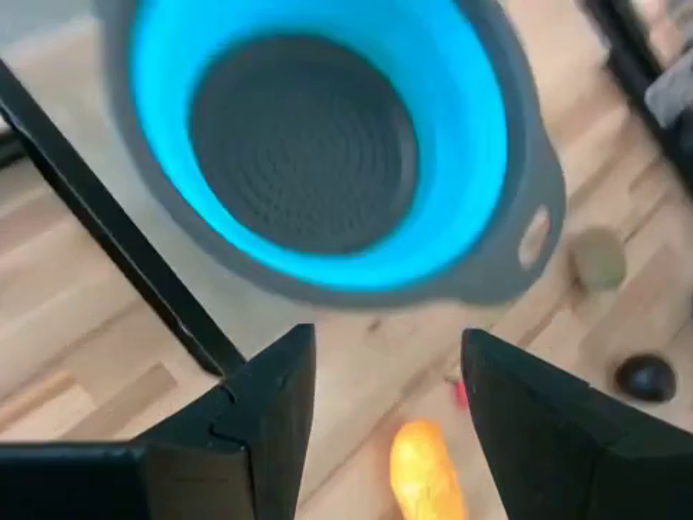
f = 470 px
* **end-effector offset to the elongated orange-yellow fruit at pixel 422,470:** right by 4.9 cm, down by 23.0 cm and forward by 20.1 cm
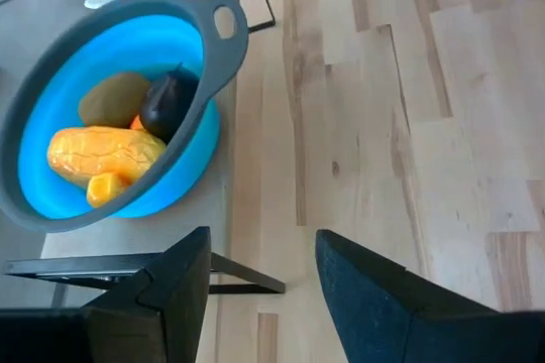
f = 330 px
* **end-effector offset to the blue bowl at pixel 144,35:** left by 8.7 cm, up by 8.0 cm and forward by 20.7 cm
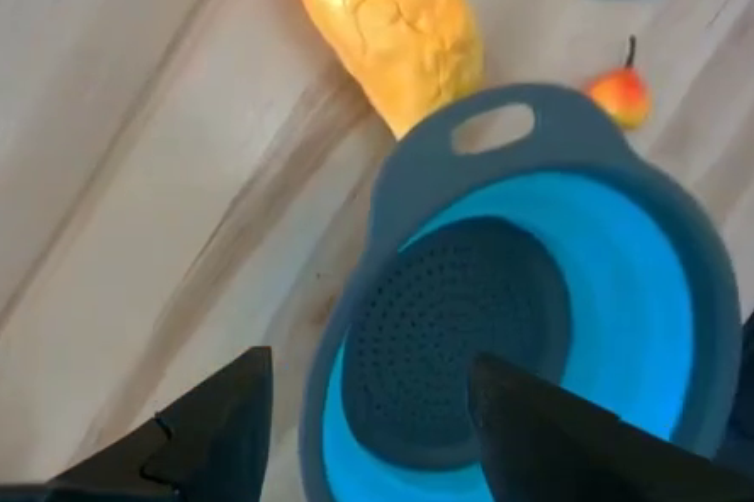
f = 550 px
* **end-effector offset to the long yellow fruit at pixel 389,11:** right by 1.4 cm, up by 7.8 cm and forward by 12.3 cm
